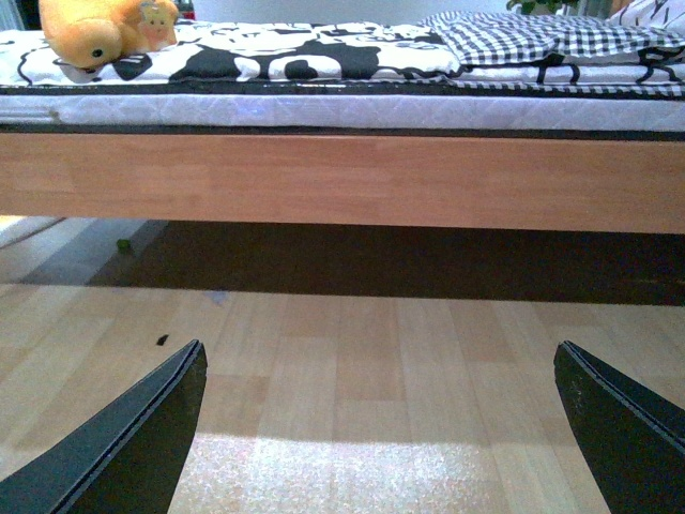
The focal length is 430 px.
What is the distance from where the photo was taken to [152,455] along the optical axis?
0.078 meters

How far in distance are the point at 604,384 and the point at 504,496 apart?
2.110 ft

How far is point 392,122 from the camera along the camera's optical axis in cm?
76.6

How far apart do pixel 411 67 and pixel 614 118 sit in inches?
14.62

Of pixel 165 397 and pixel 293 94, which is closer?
pixel 165 397

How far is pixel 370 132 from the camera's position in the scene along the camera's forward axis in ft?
2.552

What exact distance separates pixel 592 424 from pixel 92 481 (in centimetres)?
9.2

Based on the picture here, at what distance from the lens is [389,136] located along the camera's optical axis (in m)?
0.762

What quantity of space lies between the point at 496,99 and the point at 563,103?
0.118 metres

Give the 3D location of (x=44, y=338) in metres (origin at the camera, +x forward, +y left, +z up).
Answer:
(0.923, 0.653, -0.168)

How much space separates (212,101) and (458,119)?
442 millimetres

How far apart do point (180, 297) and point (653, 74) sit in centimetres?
108.2

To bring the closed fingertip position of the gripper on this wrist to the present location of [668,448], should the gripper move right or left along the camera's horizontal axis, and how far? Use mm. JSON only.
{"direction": "right", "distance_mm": 46}

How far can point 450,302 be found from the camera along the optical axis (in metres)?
1.017

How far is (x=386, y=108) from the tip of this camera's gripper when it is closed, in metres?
0.719

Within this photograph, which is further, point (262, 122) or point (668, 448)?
point (262, 122)

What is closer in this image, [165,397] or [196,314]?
[165,397]

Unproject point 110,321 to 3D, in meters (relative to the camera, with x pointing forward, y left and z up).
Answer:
(0.968, 0.531, -0.136)

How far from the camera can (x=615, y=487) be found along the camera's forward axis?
8.2 centimetres

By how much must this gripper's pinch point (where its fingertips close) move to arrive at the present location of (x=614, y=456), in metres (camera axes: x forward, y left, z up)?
(-0.018, -0.045, -0.015)

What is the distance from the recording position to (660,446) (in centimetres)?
7.2

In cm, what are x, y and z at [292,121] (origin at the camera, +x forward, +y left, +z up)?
(77.4, 9.1, 25.6)

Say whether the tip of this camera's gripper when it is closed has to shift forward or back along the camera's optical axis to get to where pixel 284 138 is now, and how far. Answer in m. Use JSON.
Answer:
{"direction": "forward", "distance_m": 0.666}

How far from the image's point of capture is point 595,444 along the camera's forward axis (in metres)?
0.087

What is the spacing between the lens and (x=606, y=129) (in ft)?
2.494
